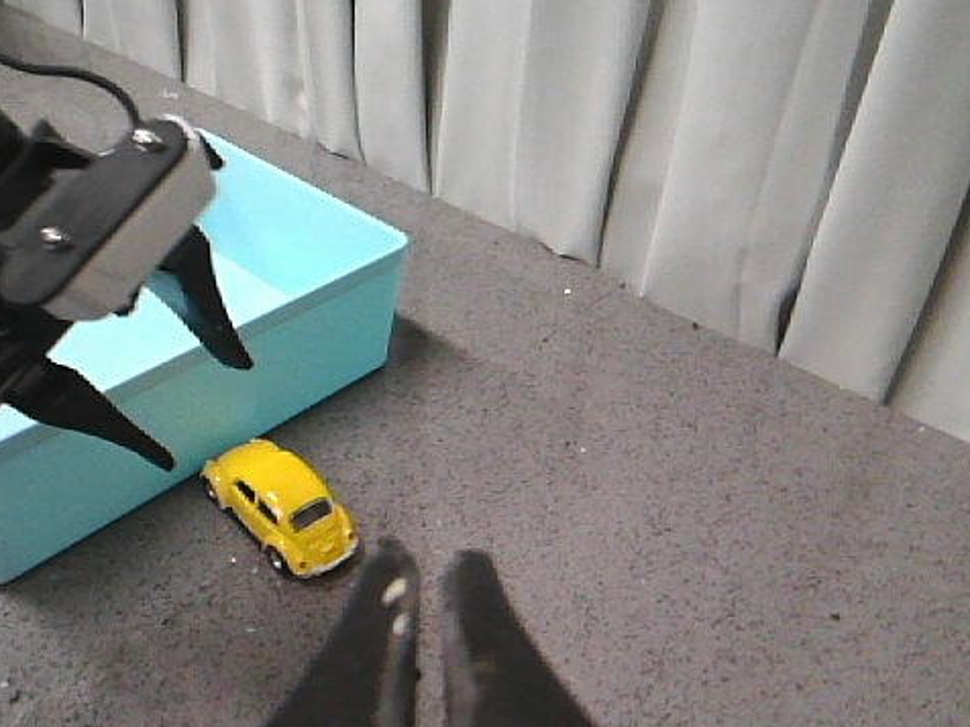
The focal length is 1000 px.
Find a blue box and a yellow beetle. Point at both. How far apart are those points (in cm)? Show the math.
Blue box: at (300, 249), depth ≈ 72.4 cm
Yellow beetle: at (286, 506), depth ≈ 53.9 cm
Offset in the image plane ≈ 15.8 cm
Depth offset = 72.4 − 53.9 = 18.5 cm
Straight-line distance = √(offset in the image plane² + depth offset²) = √(15.8² + 18.5²) = 24.3 cm
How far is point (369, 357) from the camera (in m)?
0.682
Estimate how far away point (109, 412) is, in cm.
39.5
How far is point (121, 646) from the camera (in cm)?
50.4
